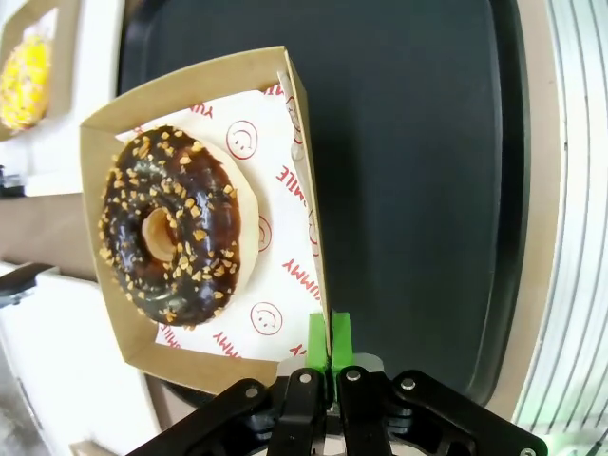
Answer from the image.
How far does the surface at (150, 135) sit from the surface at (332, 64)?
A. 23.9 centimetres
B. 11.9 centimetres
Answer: B
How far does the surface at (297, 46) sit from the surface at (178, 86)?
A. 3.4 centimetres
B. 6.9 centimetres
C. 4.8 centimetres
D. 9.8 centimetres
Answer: D
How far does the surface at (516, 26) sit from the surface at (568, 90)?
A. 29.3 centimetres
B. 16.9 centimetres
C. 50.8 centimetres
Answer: B
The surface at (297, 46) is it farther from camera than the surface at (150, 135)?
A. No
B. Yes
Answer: B
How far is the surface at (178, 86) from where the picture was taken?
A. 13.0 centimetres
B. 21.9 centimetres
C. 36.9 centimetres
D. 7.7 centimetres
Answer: A
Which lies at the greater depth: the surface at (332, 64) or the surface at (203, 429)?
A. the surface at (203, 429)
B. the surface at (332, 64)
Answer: B
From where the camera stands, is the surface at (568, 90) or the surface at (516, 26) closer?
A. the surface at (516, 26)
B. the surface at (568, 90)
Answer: A
